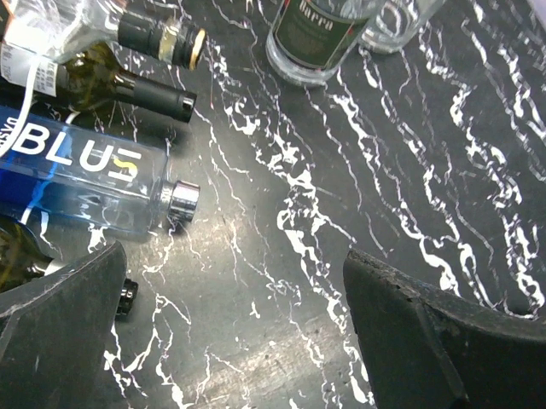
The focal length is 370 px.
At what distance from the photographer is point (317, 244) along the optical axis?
0.40 metres

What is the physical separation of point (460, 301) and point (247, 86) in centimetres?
37.4

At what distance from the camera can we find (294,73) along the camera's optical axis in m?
0.42

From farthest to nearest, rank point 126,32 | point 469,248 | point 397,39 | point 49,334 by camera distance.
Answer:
point 397,39, point 469,248, point 126,32, point 49,334

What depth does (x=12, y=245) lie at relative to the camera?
25.8cm

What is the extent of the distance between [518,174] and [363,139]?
22.3cm

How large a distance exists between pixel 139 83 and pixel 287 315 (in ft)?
0.86

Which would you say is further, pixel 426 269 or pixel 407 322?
pixel 426 269

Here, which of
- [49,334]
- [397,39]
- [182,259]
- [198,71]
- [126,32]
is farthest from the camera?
[397,39]

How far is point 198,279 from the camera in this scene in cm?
34.9

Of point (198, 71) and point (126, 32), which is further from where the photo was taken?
point (198, 71)

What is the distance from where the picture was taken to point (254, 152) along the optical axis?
15.94 inches

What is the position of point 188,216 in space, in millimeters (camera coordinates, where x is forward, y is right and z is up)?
(316, -74, -11)

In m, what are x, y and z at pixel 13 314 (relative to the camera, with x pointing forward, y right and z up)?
(0.073, -0.055, -0.024)

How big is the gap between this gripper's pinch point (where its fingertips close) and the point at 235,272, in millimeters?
219

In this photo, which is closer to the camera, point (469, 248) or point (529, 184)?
point (469, 248)

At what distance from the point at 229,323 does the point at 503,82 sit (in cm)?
50.7

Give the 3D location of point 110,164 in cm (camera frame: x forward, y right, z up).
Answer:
(28.3, -12.9, 3.2)

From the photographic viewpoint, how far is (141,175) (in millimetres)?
288

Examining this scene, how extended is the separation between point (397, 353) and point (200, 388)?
10.74 inches

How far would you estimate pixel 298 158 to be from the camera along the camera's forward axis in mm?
418

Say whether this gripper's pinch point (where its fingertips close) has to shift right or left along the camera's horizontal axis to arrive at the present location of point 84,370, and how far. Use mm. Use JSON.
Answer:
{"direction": "left", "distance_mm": 41}

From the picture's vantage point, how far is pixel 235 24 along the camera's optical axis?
0.45 m

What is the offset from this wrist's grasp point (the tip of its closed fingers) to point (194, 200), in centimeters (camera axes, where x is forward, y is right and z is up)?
(16.5, -5.1, 2.2)

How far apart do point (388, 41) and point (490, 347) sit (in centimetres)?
49.0

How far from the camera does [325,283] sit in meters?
0.39

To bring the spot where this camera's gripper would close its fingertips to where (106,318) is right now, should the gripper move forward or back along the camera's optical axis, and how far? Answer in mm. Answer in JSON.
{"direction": "back", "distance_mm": 23}
